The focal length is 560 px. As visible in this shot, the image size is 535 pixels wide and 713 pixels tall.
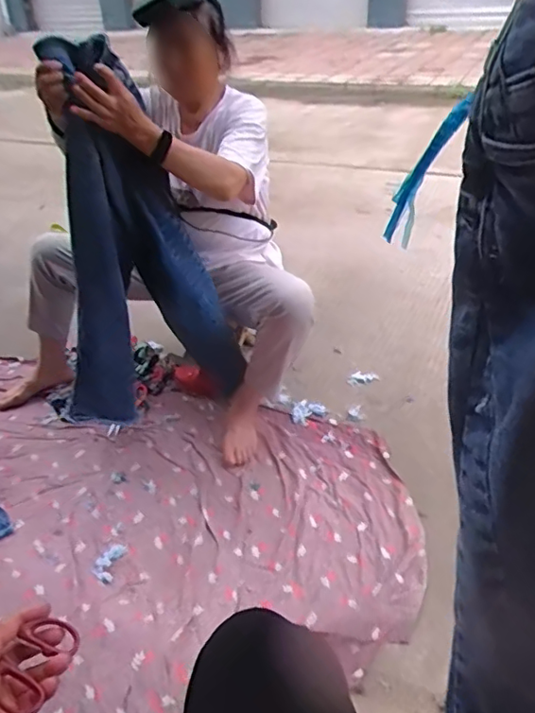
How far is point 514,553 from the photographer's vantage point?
39.8 cm

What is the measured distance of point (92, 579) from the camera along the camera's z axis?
44.97 inches

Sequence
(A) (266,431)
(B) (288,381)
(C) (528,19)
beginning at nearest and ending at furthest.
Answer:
(C) (528,19) → (A) (266,431) → (B) (288,381)

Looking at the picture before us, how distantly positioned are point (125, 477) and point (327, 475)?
508mm

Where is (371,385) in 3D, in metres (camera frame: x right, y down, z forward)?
(0.314, 0.087, 1.684)

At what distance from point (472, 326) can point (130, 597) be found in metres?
0.943

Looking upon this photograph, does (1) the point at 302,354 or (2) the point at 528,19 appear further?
(1) the point at 302,354

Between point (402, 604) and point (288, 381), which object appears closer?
point (402, 604)

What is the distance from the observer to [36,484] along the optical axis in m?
1.411

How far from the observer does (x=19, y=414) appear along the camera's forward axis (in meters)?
1.605

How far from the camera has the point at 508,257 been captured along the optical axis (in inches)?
13.55

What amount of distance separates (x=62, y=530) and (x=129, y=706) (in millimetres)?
472

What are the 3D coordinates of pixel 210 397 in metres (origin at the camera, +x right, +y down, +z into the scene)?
(-0.168, 0.121, 1.641)

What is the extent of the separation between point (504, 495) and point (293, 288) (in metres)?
0.979

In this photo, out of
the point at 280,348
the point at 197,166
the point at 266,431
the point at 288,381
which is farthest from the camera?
the point at 288,381

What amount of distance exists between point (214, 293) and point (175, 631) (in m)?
0.755

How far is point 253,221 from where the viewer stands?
4.949 ft

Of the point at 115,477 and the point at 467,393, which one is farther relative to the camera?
the point at 115,477

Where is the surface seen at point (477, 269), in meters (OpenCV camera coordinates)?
(0.136, -0.056, 0.363)

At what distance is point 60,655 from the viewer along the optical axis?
497mm

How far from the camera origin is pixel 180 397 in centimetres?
166.7

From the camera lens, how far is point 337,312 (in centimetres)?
204.0

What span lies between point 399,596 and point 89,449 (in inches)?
34.43
